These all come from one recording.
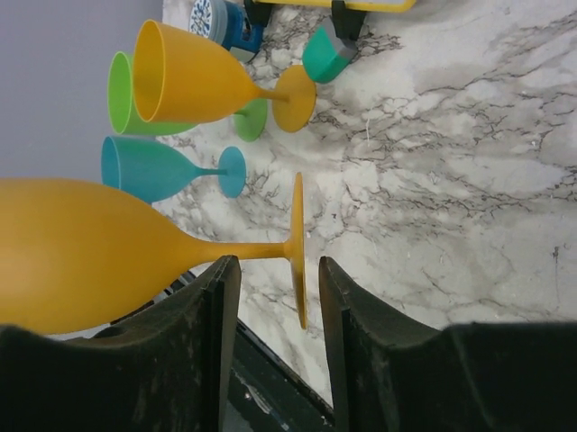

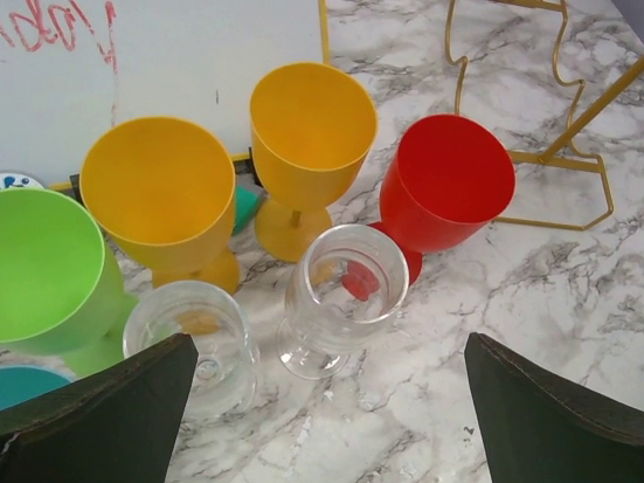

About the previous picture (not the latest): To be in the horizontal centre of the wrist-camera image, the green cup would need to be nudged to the right.
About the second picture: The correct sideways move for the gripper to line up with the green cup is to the left.
